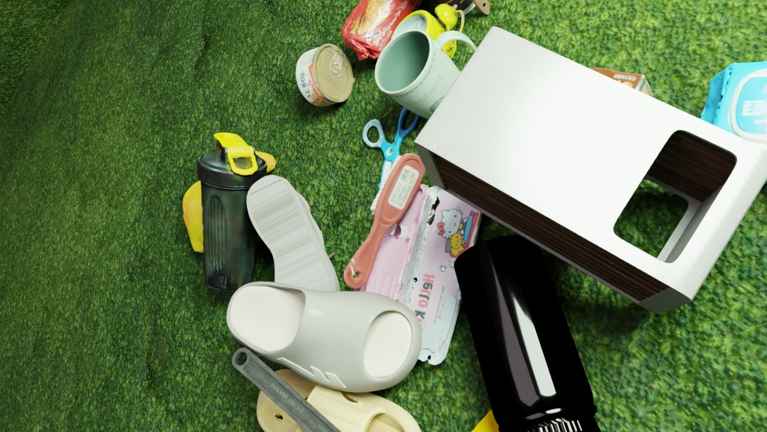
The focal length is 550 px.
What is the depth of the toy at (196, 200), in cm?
89.3
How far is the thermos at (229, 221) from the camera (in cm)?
79.2
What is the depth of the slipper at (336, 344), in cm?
61.8
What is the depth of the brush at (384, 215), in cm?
64.7
